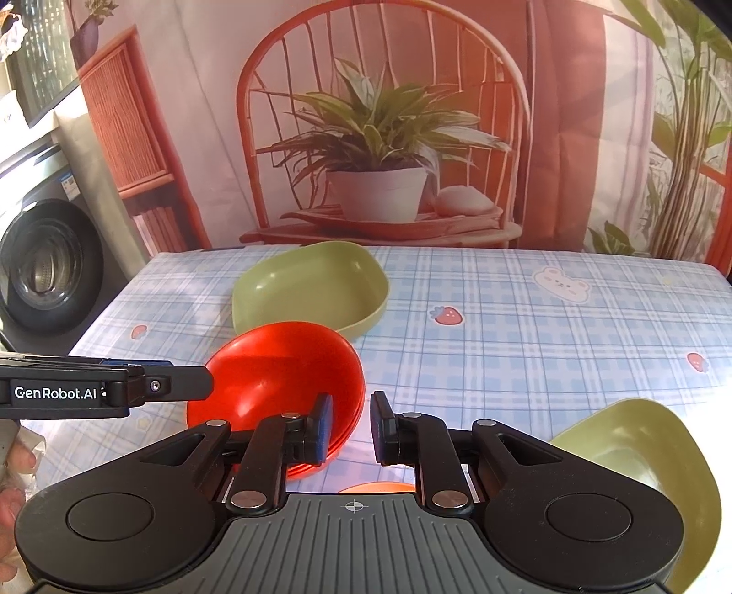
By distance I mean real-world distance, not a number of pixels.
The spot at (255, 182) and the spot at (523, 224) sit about 428 mm from each other.
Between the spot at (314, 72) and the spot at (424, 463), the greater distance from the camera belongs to the spot at (314, 72).
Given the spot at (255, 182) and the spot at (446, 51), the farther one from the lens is the spot at (255, 182).
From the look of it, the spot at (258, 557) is 42 mm from the camera.
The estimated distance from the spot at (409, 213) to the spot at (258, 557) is 493 mm.
